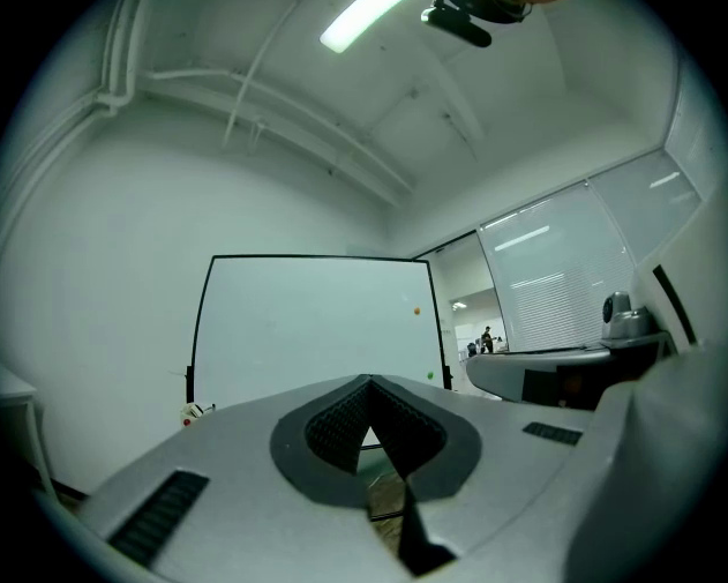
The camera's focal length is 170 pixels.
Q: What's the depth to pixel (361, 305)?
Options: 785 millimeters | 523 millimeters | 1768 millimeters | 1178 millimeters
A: 785 millimeters
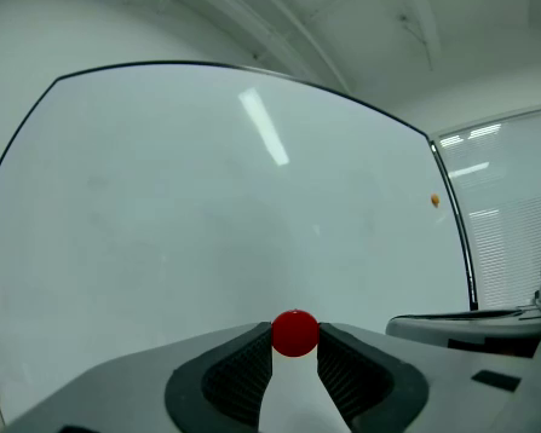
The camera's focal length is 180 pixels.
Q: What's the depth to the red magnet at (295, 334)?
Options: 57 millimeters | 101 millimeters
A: 101 millimeters
